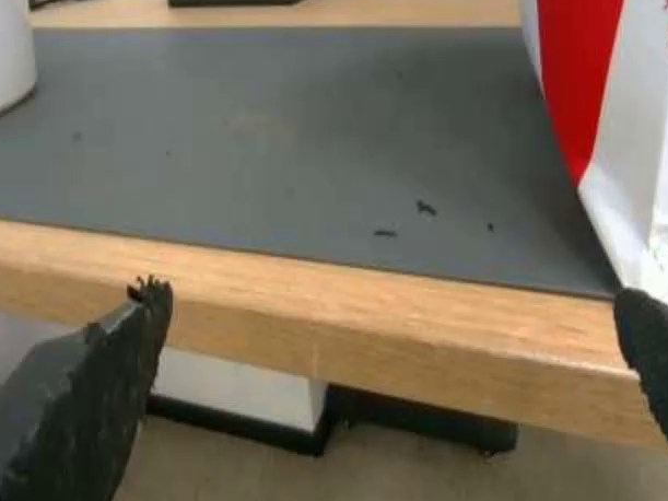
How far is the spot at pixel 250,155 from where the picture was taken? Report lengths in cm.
Approximately 34.4 cm.
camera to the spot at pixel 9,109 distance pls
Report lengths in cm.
It's roughly 49.2 cm from the lens.
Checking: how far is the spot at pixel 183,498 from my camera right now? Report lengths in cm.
The depth is 129.5 cm.
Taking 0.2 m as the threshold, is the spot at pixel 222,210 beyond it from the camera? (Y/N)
Y
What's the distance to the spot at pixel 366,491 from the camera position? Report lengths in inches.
The camera is 49.4 in from the spot at pixel 366,491.
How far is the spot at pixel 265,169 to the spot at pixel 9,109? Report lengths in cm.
Roughly 30.5 cm in a straight line.
